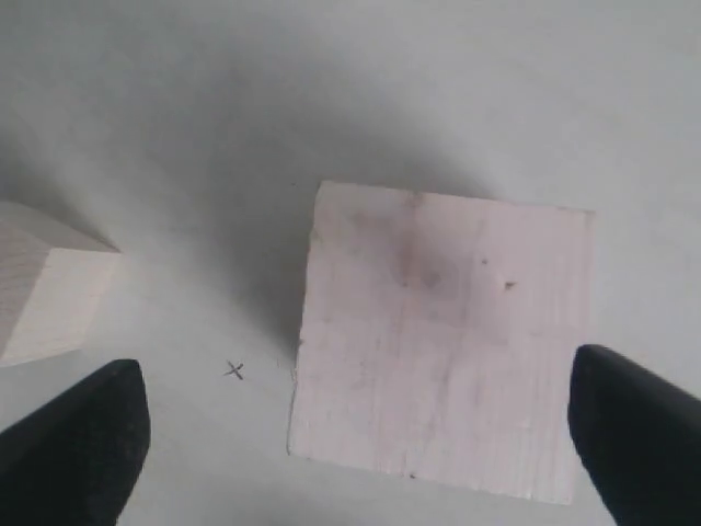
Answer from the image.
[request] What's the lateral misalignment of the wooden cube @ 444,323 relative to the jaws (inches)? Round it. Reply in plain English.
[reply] Compared with the fingertips, the wooden cube @ 444,323 sits off to the side by 1 in right.
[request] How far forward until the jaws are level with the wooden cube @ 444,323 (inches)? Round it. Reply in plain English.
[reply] The forward offset of the wooden cube @ 444,323 from the gripper's fingertips along the approach axis is 1 in.
